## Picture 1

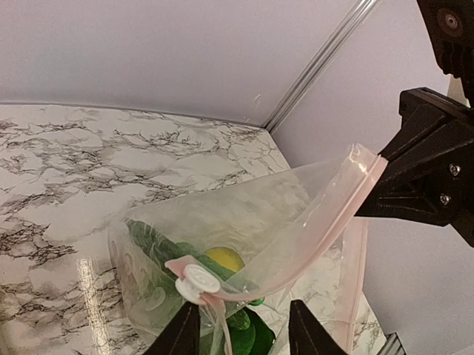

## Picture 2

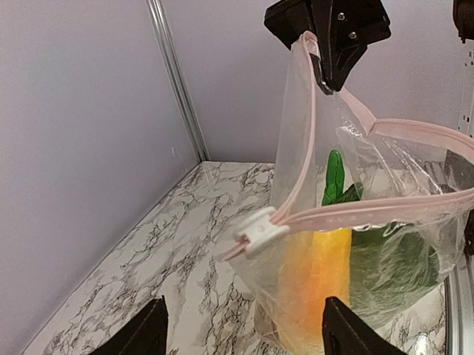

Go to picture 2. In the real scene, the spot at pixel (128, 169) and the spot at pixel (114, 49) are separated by 0.334m, point to point.
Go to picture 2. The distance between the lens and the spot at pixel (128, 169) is 0.631m.
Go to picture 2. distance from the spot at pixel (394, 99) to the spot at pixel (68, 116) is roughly 0.777m
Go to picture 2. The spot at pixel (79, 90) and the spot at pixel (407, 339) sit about 0.788m from each other.
